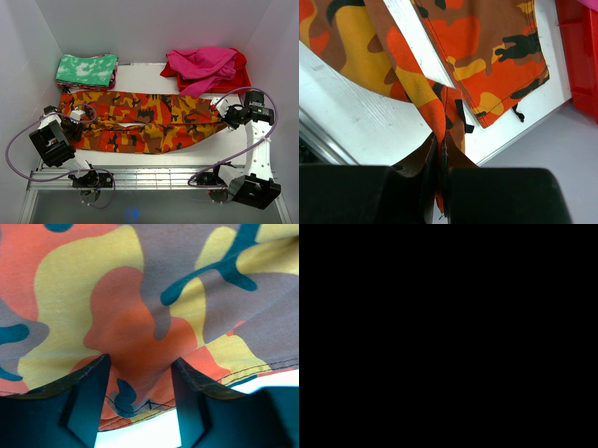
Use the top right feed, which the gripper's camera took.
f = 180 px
The distance of the spot at pixel 548,40 from the cloth at 416,88 is about 33.2 cm.
Of the pair the spot at pixel 405,165 and the cloth at 416,88, the one farther out is the cloth at 416,88.
The spot at pixel 514,132 lies at roughly 40.2 cm from the camera.
The Euclidean distance from the spot at pixel 481,103 to the spot at pixel 544,138 measures 20.1 cm.
The distance from the camera to the spot at pixel 481,103 is 34.4 cm.
Relative to the camera, the spot at pixel 544,138 is deeper than the spot at pixel 548,40 by 7.8 cm.
Looking through the camera, the spot at pixel 364,209 is about 2.9 cm away.
The estimated depth of the spot at pixel 470,88 from the camera is 33.4 cm.
